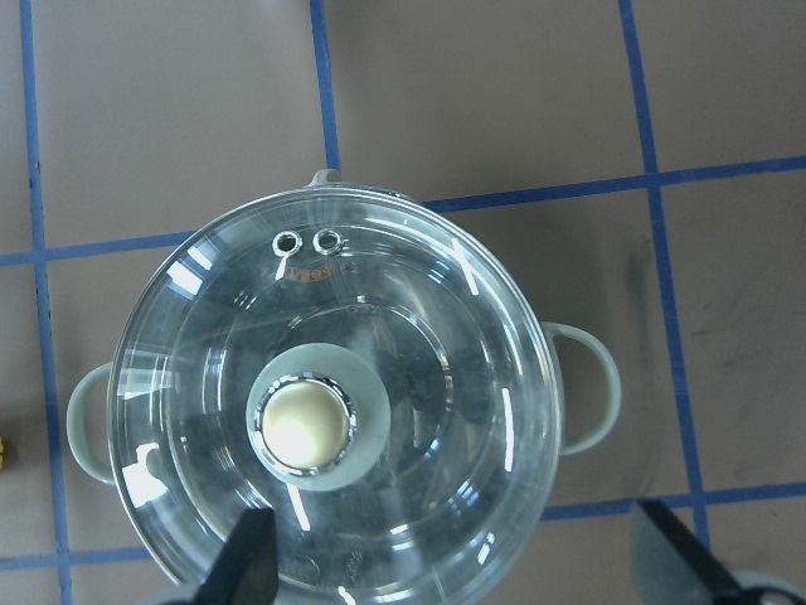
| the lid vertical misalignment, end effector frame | 0.8 in up. |
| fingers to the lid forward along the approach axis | 4.5 in. |
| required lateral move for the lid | Left. |
